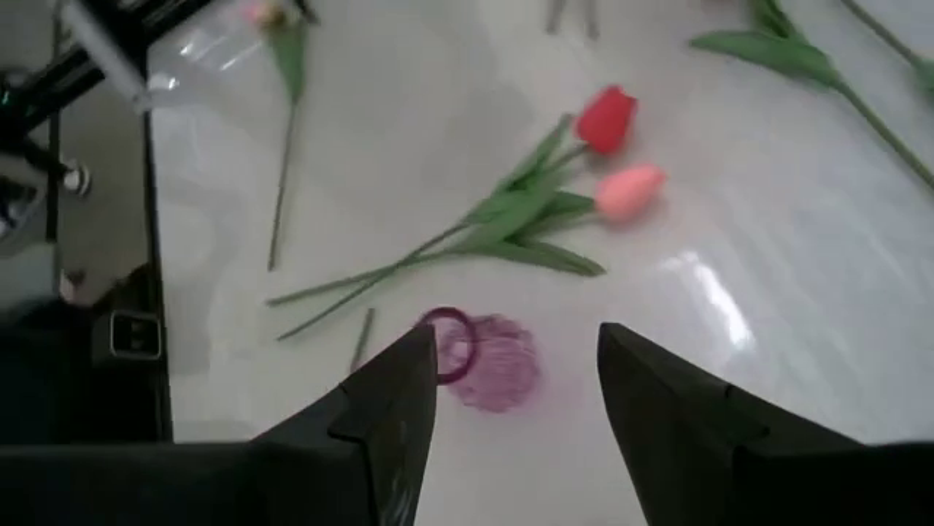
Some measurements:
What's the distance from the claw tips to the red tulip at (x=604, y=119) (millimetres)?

Roughly 256 millimetres.

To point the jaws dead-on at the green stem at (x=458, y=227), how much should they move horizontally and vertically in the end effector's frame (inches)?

Left: 0.9 inches, then down: 1.9 inches.

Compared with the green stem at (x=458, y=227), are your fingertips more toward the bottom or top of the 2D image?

Bottom.

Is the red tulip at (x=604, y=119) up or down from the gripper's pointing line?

Up.

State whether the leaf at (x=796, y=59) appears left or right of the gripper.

Right.

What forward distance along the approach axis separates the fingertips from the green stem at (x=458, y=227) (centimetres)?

Roughly 26.6 centimetres.

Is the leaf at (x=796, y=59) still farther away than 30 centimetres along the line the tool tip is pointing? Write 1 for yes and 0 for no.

0

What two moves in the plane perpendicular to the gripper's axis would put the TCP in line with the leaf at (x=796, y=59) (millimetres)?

Right: 199 millimetres, then up: 75 millimetres.

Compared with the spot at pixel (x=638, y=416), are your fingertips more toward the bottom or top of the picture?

Top.

